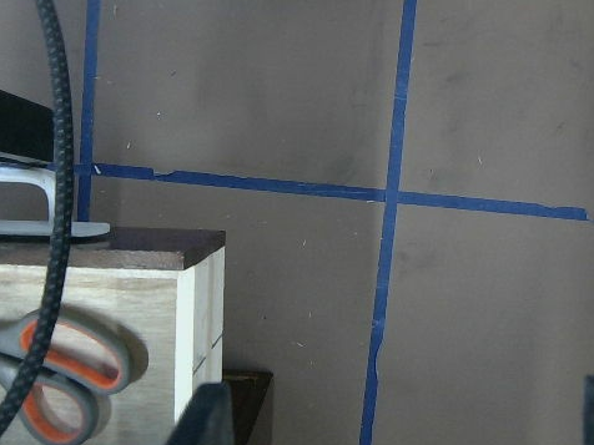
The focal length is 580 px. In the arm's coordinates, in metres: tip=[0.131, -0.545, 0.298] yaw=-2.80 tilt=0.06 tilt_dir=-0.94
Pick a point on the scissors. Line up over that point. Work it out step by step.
Scissors: pixel (89, 363)
Going straight down, the gripper lands at: (384, 236)
Gap right in the picture ≈ -0.164 m
Gap up in the picture ≈ -0.046 m
Picture right, in the arm's axes = (cos(yaw), sin(yaw)) = (cos(-2.80), sin(-2.80)) = (-0.942, -0.335)
Picture up, in the arm's axes = (-sin(yaw), cos(yaw)) = (0.335, -0.942)
Move = gap right × picture right + gap up × picture up = -0.164 × (-0.942, -0.335) + (-0.046) × (0.335, -0.942) = (0.139, 0.098) m
New position = tip + move = (0.131, -0.545) + (0.139, 0.098) = (0.270, -0.447) m
Distance to move = √(0.139² + 0.098²) = 0.170 m
Already lined up (within 0.02 m)? 0.170 ≥ 0.02, so no
